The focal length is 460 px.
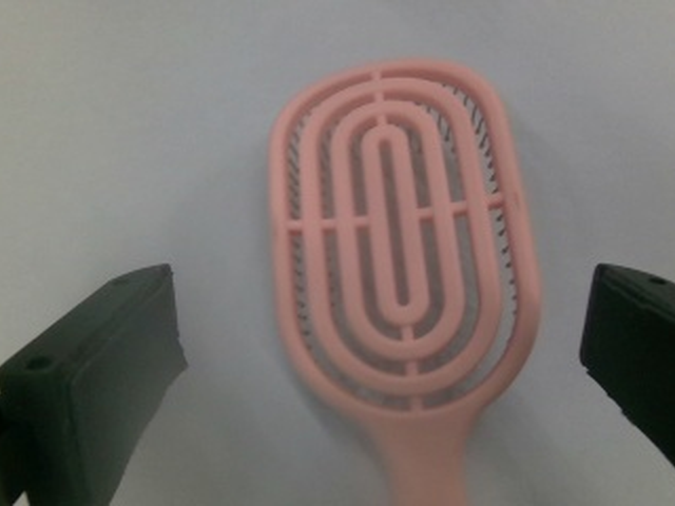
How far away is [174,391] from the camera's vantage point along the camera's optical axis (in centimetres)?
15.8

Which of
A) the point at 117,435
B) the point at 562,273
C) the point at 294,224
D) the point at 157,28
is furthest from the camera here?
the point at 157,28

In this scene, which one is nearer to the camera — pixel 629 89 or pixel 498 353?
pixel 498 353

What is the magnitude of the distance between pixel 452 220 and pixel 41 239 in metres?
0.152

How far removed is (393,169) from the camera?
5.52 inches

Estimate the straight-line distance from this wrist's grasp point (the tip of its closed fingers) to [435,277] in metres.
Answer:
0.028

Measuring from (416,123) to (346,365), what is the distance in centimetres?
7.6

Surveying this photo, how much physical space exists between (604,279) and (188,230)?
0.450ft

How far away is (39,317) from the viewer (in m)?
0.167

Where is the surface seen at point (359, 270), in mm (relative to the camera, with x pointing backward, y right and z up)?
(-131, 6, -5)

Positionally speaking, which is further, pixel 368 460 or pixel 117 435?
pixel 368 460

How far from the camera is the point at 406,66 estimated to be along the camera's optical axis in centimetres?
15.3

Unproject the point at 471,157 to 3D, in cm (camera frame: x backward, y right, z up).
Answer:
(-13.4, 3.9, 2.8)

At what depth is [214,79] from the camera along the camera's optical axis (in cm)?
18.8

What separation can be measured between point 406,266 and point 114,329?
8.3cm

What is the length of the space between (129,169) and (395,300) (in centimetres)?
11.9

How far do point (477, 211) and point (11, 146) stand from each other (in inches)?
7.19

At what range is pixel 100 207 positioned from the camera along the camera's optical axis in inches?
6.94

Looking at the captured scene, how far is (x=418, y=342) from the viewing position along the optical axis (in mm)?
127

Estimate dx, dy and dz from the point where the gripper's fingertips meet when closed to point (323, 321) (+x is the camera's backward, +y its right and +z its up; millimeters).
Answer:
(-16, -13, -13)

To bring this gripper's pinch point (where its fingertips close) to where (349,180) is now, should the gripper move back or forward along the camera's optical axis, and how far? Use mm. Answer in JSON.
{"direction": "forward", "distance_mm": 28}

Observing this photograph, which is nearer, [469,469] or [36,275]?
[469,469]

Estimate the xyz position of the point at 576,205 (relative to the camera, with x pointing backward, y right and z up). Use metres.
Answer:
(-0.166, 0.087, 0.017)

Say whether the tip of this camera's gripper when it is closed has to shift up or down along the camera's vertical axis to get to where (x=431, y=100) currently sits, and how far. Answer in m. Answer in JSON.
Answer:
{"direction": "up", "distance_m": 0.055}

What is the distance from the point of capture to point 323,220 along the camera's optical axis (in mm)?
136

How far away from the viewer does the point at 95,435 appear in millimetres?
63

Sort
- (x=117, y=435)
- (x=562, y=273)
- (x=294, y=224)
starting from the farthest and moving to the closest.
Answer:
1. (x=562, y=273)
2. (x=294, y=224)
3. (x=117, y=435)
